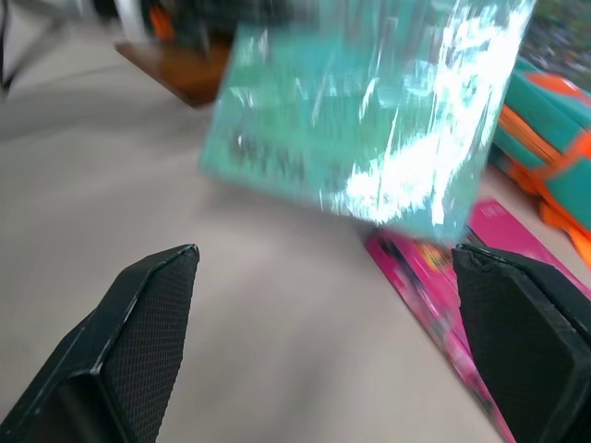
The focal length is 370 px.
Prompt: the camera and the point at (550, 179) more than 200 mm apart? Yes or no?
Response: yes

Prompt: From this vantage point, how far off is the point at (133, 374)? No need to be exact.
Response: 64 mm

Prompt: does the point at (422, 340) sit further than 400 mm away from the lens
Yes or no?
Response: no

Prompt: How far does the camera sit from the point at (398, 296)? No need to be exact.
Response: 272 mm

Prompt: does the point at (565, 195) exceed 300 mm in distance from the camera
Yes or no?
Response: yes

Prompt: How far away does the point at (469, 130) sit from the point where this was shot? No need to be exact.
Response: 197 mm

